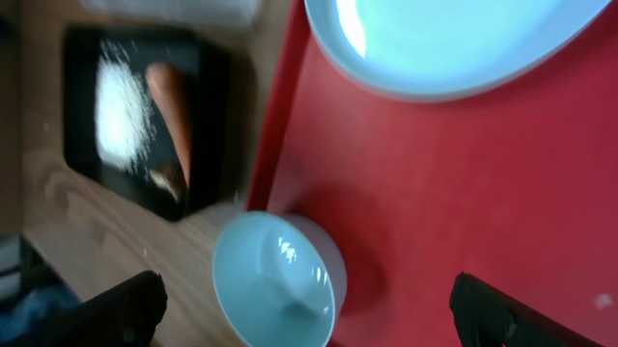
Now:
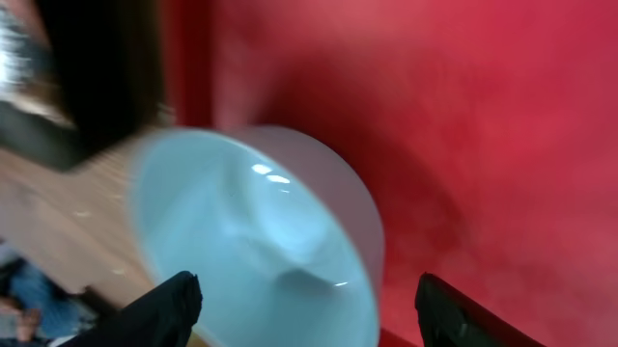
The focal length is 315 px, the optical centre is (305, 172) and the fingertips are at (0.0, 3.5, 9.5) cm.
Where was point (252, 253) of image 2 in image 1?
[270, 289]
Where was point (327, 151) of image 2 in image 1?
[326, 233]
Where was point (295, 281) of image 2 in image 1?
[294, 310]
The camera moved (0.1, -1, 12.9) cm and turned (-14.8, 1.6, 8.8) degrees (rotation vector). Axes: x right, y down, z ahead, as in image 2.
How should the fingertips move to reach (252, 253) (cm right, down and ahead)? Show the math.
In image 1: (270, 289)
Lens distortion: small
Without the rotation = (270, 289) rotated by (14.8, -1.6, -8.8) degrees = (275, 208)
Disparity in y = 208 - 253 = -45 px
Pixels from centre = 208 - 172 = 36 px
Depth = (focal length * move down - pixels from centre * move ahead) / disparity = (315 * (-1) - 36 * 12.9) / (-45) = (-315 - 464.4) / (-45) = -779.4 / (-45) = 17.3 cm
Right of the camera = (x - centre x) * depth / focal length = (252 - 305) * 17.3 / 315 = -2.9 cm
Down from the camera = (y - centre y) * depth / focal length = (253 - 172) * 17.3 / 315 = 4.4 cm
Offset = (right, down, depth) - fingertips = (-2.9, 4.4, 17.3) - (0.0, 3.5, 9.5) = (-2.9, 0.9, 7.8) cm
Between the fingers? no
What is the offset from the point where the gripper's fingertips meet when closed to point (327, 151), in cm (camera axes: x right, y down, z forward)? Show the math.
In image 1: (326, 233)
Lens distortion: small
Without the rotation = (326, 233) rotated by (14.8, -1.6, -8.8) degrees = (320, 148)
Disparity in x = 320 - 327 = -7 px, too small to triangulate
Depth ≈ 12.6 cm
Right of the camera = (x - centre x) * depth / focal length = (327 - 305) * 12.6 / 315 = 0.9 cm
Down from the camera = (y - centre y) * depth / focal length = (151 - 172) * 12.6 / 315 = -0.8 cm
Offset = (right, down, depth) - fingertips = (0.9, -0.8, 12.6) - (0.0, 3.5, 9.5) = (0.9, -4.3, 3.1) cm
Between the fingers? no
